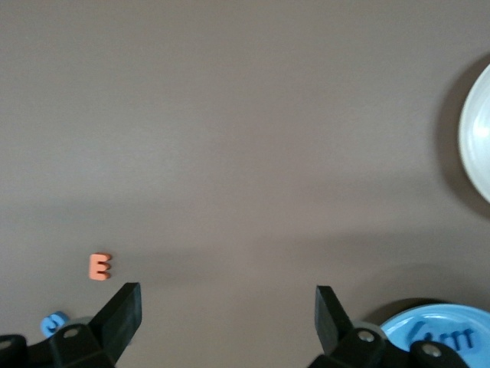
Prompt: Which side would I find the orange letter at [97, 266] on relative to my fingers, left or right?
Response: From the hand's current position, the orange letter at [97, 266] is to the left.

Prompt: how far do I still have to push forward to be even with the orange letter at [97, 266]
Response: The forward distance from the fingertips along the tool axis to the orange letter at [97, 266] is 7.4 inches.

